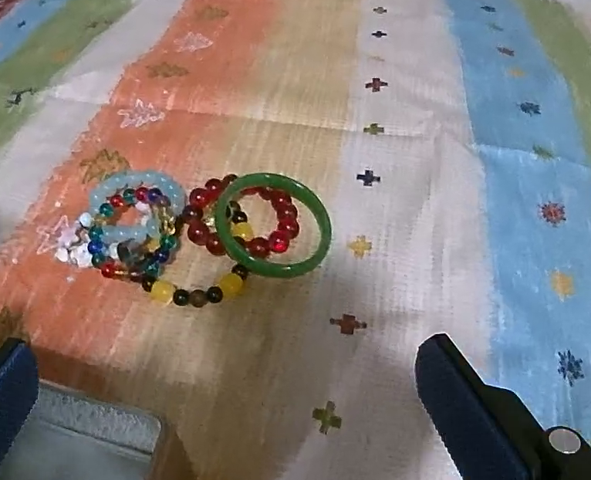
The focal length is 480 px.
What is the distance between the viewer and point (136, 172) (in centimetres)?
32.5

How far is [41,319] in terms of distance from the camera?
0.247 metres

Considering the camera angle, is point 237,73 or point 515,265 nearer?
point 515,265

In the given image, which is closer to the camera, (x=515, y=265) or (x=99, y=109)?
(x=515, y=265)

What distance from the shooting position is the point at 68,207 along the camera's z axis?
304 mm

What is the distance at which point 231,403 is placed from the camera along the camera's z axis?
0.735 ft

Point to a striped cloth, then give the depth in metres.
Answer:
(507, 174), 0.328 metres

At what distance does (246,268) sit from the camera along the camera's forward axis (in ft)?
0.894

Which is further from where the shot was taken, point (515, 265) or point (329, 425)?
point (515, 265)

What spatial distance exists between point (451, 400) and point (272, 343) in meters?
0.159

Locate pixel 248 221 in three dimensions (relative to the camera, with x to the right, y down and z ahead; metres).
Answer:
(-0.030, -0.012, 0.301)

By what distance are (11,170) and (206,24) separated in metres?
0.268

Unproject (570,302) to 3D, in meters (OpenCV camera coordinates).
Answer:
(0.175, 0.041, 0.262)

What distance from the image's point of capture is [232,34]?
0.458 meters

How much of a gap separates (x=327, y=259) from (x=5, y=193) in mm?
244

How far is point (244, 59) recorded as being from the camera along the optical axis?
1.397 ft

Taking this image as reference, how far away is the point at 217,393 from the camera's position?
227mm

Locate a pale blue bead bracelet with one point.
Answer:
(140, 179)

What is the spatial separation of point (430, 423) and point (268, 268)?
0.124m
